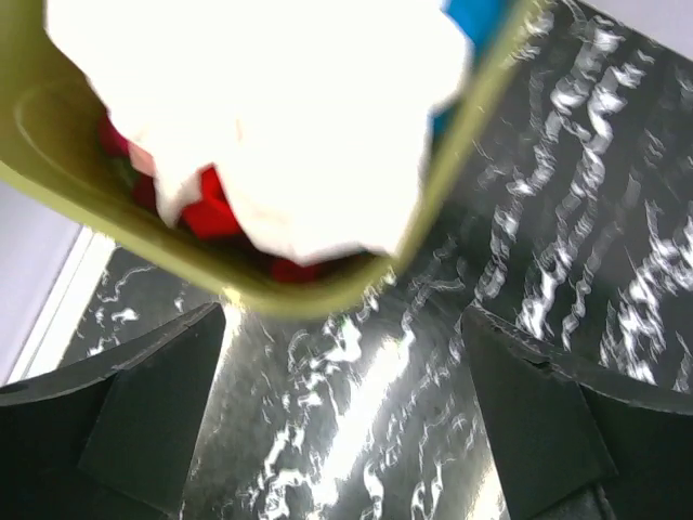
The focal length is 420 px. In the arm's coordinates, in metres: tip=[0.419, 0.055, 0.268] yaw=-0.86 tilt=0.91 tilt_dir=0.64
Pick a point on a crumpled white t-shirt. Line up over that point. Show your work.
Crumpled white t-shirt: pixel (272, 108)
Where the gripper would land: (330, 304)
Error right in the picture ≈ -0.035 m
Error up in the picture ≈ 0.114 m
Picture right, in the arm's axes = (cos(yaw), sin(yaw)) = (cos(-0.86), sin(-0.86)) = (0.652, -0.758)
Picture up, in the arm's axes = (-sin(yaw), cos(yaw)) = (0.758, 0.652)
Move = error right × picture right + error up × picture up = -0.035 × (0.652, -0.758) + 0.114 × (0.758, 0.652) = (0.064, 0.101) m
Goal = tip + move = (0.419, 0.055) + (0.064, 0.101) = (0.483, 0.156) m
Length of the move = √(0.064² + 0.101²) = 0.120 m
Lined up already (within 0.02 m)? 0.120 ≥ 0.02, so no
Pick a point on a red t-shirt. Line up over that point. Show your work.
Red t-shirt: pixel (207, 215)
Where the gripper would land: (330, 304)
Error right in the picture ≈ -0.083 m
Error up in the picture ≈ 0.057 m
Picture right, in the arm's axes = (cos(yaw), sin(yaw)) = (cos(-0.86), sin(-0.86)) = (0.652, -0.758)
Picture up, in the arm's axes = (-sin(yaw), cos(yaw)) = (0.758, 0.652)
Move = error right × picture right + error up × picture up = -0.083 × (0.652, -0.758) + 0.057 × (0.758, 0.652) = (-0.011, 0.100) m
Goal = tip + move = (0.419, 0.055) + (-0.011, 0.100) = (0.408, 0.155) m
Length of the move = √((-0.011)² + 0.100²) = 0.101 m
Lined up already (within 0.02 m)? 0.101 ≥ 0.02, so no
